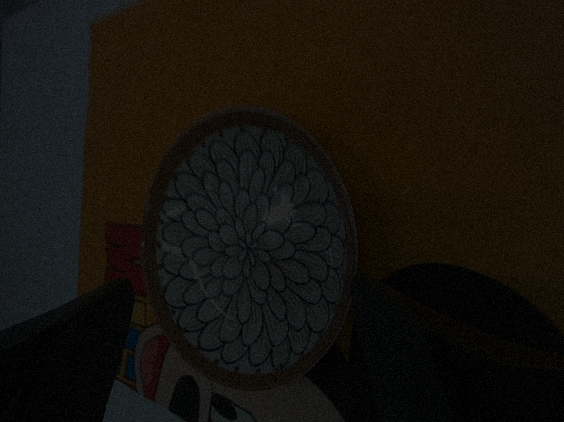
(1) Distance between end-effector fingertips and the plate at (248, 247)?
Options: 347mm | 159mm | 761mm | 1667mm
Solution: 159mm
